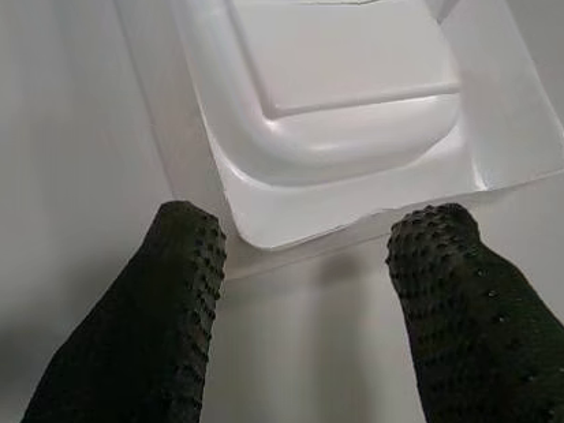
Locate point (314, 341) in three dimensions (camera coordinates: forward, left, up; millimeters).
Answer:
(130, -7, -30)

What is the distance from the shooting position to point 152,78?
135 millimetres

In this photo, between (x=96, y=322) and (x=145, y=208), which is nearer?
(x=96, y=322)

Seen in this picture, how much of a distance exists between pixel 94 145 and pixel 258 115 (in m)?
0.041

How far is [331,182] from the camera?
0.422 feet

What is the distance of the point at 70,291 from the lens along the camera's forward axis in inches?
4.48

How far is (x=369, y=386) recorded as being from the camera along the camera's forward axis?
0.132 metres

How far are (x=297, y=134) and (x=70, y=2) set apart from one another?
7.3cm

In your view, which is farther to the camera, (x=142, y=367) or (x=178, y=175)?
(x=178, y=175)

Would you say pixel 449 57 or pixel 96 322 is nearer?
pixel 96 322

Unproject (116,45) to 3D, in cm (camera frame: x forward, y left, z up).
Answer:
(13.7, 4.2, 4.2)

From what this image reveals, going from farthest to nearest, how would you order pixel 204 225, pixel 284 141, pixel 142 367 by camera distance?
pixel 284 141 > pixel 204 225 > pixel 142 367

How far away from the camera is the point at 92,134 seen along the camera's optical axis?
0.127 m

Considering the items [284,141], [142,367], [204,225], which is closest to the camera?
[142,367]

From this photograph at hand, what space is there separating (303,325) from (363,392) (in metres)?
0.021

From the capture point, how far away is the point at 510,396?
2.47 inches

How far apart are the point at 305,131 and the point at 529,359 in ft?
0.209

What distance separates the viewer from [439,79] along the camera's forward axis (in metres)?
0.124

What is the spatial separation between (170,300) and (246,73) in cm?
5.9

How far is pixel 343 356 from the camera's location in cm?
13.2

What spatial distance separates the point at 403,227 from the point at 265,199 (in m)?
0.039

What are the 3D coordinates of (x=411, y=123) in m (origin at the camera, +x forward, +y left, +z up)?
(0.121, -0.028, 0.019)

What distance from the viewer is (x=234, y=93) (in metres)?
0.114
